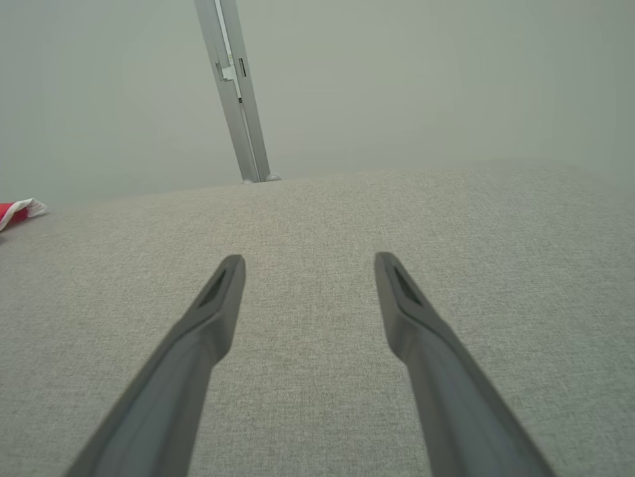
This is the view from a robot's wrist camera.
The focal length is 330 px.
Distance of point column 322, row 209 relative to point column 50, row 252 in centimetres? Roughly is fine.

33

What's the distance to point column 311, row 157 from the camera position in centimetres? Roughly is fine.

79

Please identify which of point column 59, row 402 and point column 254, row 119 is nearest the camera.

point column 59, row 402

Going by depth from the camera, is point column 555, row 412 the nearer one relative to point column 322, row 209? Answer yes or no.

Yes

